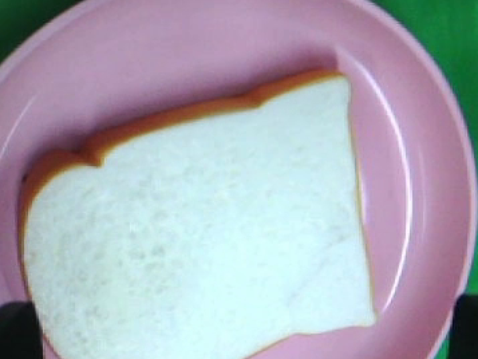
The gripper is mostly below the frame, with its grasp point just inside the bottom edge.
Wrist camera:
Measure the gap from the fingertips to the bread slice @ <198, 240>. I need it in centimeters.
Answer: Roughly 12.2 cm.
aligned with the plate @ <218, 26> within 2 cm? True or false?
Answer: False.
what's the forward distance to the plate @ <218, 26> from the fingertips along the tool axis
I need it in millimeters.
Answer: Roughly 140 mm.
